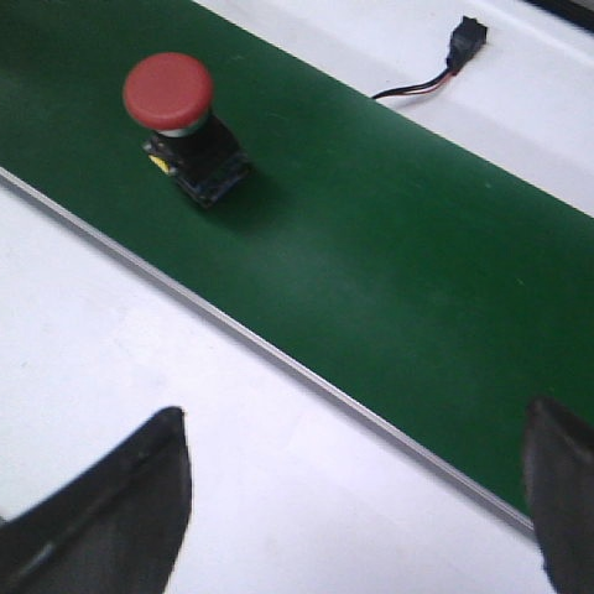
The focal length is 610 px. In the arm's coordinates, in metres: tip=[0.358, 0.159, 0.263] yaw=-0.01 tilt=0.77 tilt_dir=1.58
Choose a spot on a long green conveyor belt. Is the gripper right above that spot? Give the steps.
Long green conveyor belt: pixel (443, 290)
Spot straight below the gripper: (377, 513)
Error right in the image ≈ 0.037 m
Error up in the image ≈ 0.099 m
Image right, in the arm's axes = (cos(yaw), sin(yaw)) = (cos(-0.01), sin(-0.01)) = (1.000, -0.010)
Image up, in the arm's axes = (-sin(yaw), cos(yaw)) = (0.010, 1.000)
Move = error right × image right + error up × image up = 0.037 × (1.000, -0.010) + 0.099 × (0.010, 1.000) = (0.038, 0.099) m
Goal = tip + move = (0.358, 0.159) + (0.038, 0.099) = (0.396, 0.258) m
Length of the move = √(0.038² + 0.099²) = 0.106 m
Lined up (within 0.02 m)? 0.106 ≥ 0.02, so no
